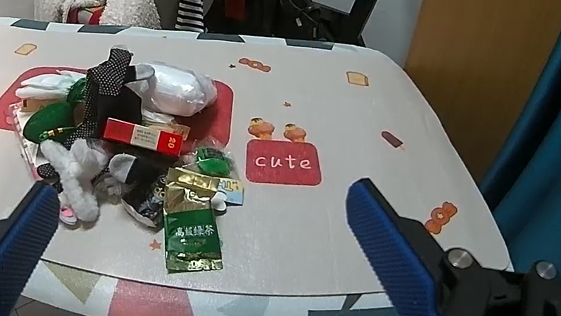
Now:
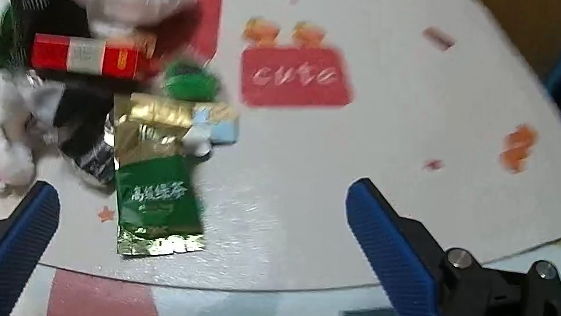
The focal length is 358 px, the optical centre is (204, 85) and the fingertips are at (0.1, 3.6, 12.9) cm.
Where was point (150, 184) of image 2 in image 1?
[189, 226]
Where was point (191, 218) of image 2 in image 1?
[215, 249]
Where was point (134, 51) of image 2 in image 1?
[178, 137]
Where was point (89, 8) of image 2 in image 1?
[143, 99]
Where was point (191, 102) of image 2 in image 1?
[216, 176]
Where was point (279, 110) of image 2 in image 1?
[271, 185]
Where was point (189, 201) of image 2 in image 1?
[215, 238]
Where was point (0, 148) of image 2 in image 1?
[78, 194]
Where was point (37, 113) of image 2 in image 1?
[114, 174]
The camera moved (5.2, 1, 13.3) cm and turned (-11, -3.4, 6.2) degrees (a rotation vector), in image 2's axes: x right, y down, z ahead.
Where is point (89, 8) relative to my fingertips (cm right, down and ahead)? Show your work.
In image 1: (143, 99)
Lens distortion: too large to triangulate
Estimated depth: about 31.2 cm
Right of the camera: about -10.6 cm
Down from the camera: about -7.0 cm
From the fingertips = (right, down, depth) - fingertips = (-10.6, -7.0, 31.2) - (0.1, 3.6, 12.9) = (-10.7, -10.6, 18.3) cm
Between the fingers? no
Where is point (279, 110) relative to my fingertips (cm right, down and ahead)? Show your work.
In image 1: (271, 185)
Lens distortion: too large to triangulate
Estimated depth: about 27.7 cm
Right of the camera = (x - centre x) * depth / focal length = (279 - 204) * 27.7 / 358 = 5.8 cm
Down from the camera = (y - centre y) * depth / focal length = (110 - 85) * 27.7 / 358 = 1.9 cm
From the fingertips = (right, down, depth) - fingertips = (5.8, 1.9, 27.7) - (0.1, 3.6, 12.9) = (5.7, -1.7, 14.8) cm
Between the fingers? no
